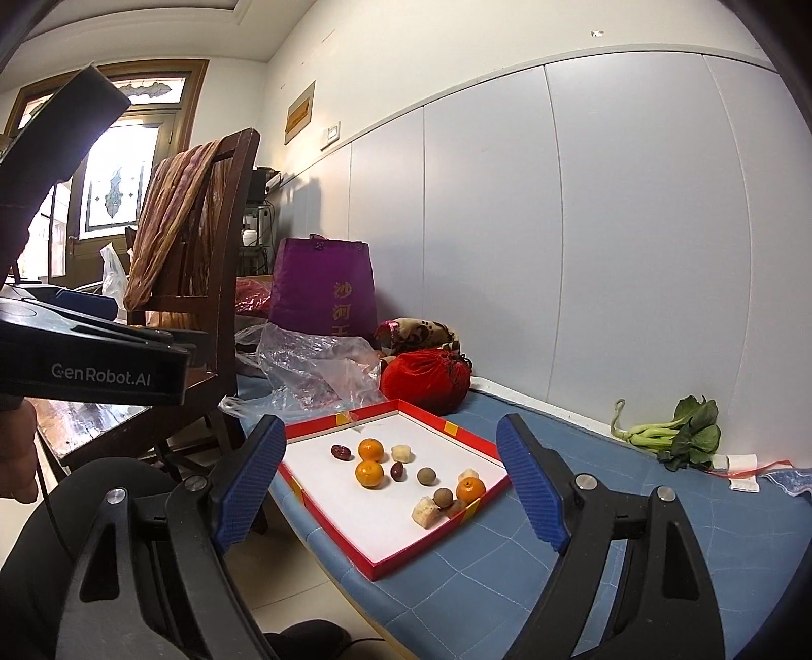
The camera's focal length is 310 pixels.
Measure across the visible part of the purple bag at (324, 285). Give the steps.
True size ≈ 24.9 cm
Opposite edges: (273, 280), (374, 290)
Apparent size = √((374 − 273)² + (290 − 280)²) = 101 px
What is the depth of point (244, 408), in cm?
45.6
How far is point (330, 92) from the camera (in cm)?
115.9
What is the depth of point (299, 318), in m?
0.686
